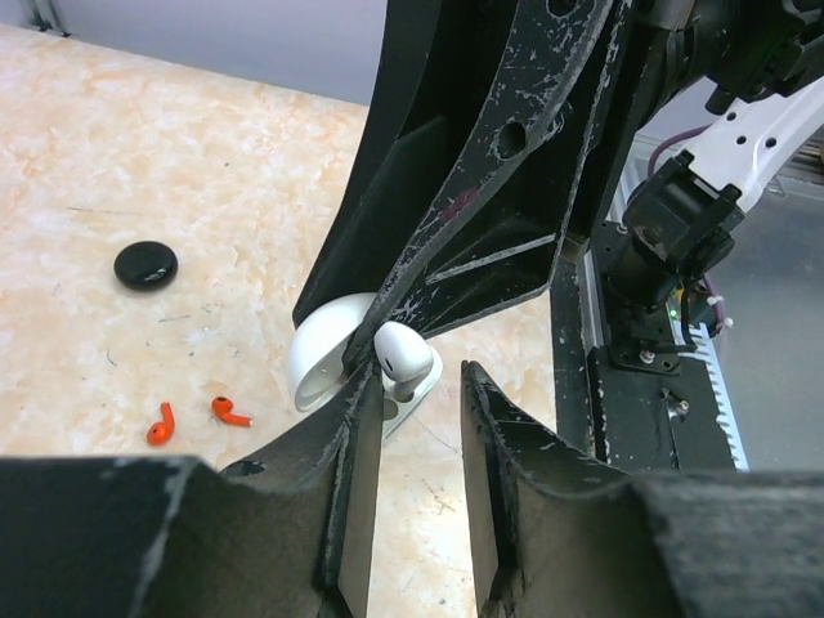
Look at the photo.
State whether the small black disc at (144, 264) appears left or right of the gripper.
left
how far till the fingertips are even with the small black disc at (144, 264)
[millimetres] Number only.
218
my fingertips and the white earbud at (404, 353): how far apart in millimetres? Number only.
17
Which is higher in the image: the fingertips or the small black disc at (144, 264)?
the small black disc at (144, 264)
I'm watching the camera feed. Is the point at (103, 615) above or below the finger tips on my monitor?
below
